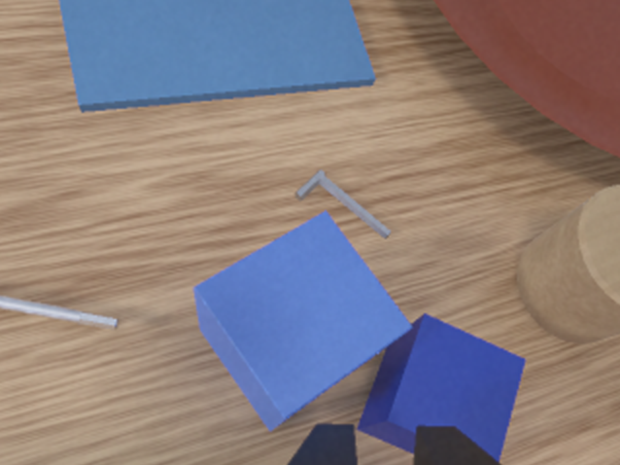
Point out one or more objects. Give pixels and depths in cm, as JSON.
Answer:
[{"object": "cylinder", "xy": [611, 267], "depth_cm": 14.8}, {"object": "cube", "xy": [442, 388], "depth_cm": 12.8}, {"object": "block", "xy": [296, 318], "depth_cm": 12.1}, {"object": "hex key", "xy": [343, 199], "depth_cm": 18.3}]

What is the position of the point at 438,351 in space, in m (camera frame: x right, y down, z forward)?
(0.035, 0.033, 0.132)

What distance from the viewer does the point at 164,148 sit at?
18.3 centimetres

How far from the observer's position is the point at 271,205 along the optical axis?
180mm

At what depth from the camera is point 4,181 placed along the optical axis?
0.550 feet

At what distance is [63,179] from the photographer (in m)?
0.171

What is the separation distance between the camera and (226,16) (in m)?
0.207

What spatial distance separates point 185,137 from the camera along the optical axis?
0.611 feet

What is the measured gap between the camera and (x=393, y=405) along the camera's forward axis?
123 mm

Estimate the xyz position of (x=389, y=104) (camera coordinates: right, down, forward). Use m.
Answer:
(0.031, -0.047, 0.209)

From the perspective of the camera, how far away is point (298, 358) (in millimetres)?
117
